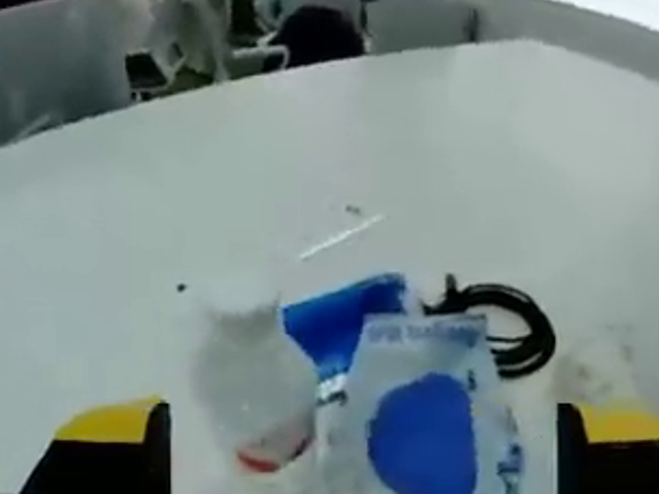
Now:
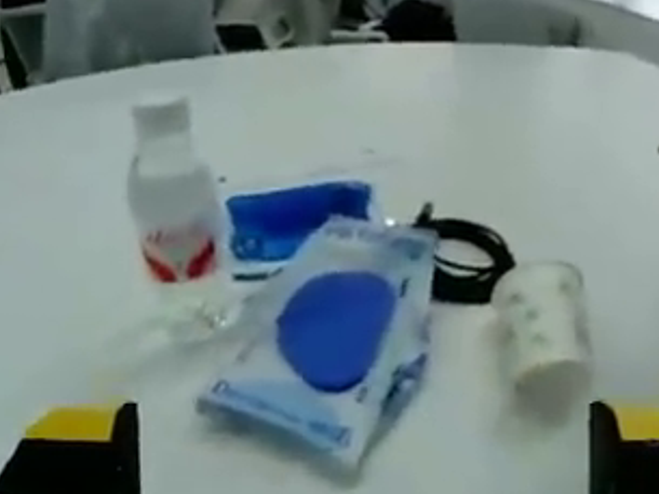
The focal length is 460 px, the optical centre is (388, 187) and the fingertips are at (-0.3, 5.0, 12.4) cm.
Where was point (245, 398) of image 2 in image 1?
out of view
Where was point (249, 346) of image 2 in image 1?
[358, 492]
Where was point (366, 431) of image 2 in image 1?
out of view
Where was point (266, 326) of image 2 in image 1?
[362, 464]
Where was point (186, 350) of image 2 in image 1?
out of view
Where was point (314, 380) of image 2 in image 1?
out of view
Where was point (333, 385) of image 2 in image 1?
out of view
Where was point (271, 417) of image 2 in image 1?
out of view
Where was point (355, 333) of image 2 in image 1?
[448, 442]
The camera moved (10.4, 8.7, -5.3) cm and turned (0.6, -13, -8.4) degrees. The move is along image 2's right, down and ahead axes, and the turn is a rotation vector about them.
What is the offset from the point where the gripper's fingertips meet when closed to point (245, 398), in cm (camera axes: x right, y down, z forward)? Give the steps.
Same point in image 1: out of view, so can't triangulate
Depth ≈ 26.6 cm
Right of the camera ≈ -9.3 cm
Down from the camera ≈ 13.7 cm
From the fingertips = (right, down, depth) − fingertips = (-9.3, 13.7, 26.6) − (-0.3, 5.0, 12.4) = (-9.0, 8.7, 14.2) cm
Between the fingers? no
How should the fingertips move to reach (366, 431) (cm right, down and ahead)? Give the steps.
Same point in image 1: out of view, so can't triangulate
Depth ≈ 26.0 cm
Right of the camera ≈ -1.4 cm
Down from the camera ≈ 15.3 cm
From the fingertips = (right, down, depth) − fingertips = (-1.4, 15.3, 26.0) − (-0.3, 5.0, 12.4) = (-1.1, 10.3, 13.6) cm
Between the fingers? no
